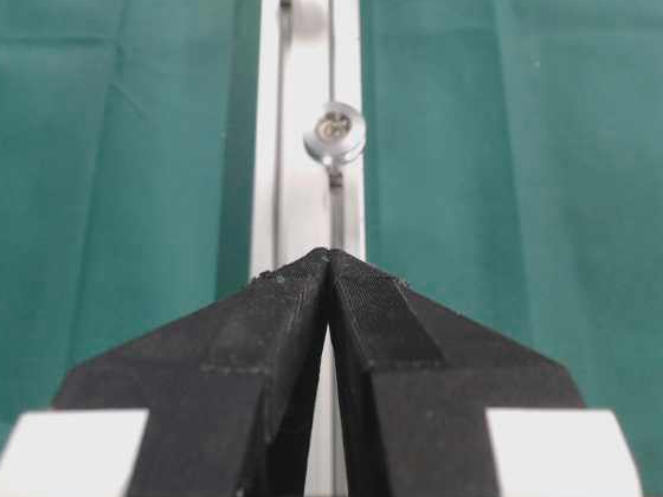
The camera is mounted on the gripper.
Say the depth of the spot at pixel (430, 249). 16.8 inches
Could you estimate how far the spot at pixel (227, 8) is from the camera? 19.9 inches
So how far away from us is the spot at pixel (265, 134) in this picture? 18.0 inches
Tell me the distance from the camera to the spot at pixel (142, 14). 19.9 inches
